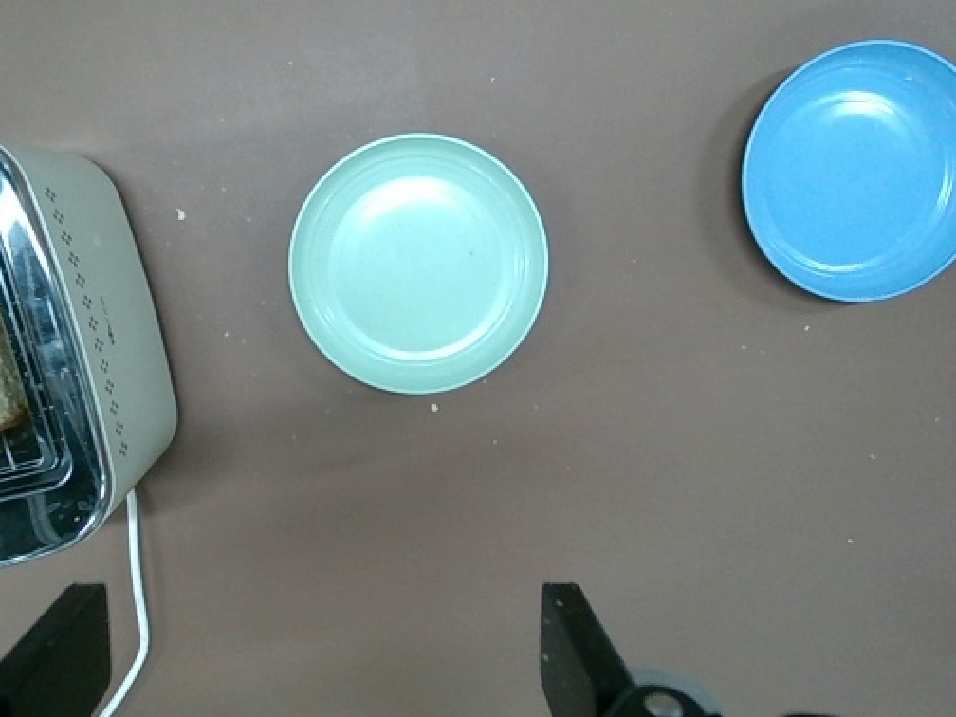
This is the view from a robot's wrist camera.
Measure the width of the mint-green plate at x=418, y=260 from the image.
~20.0 centimetres
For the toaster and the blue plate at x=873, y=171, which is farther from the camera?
the blue plate
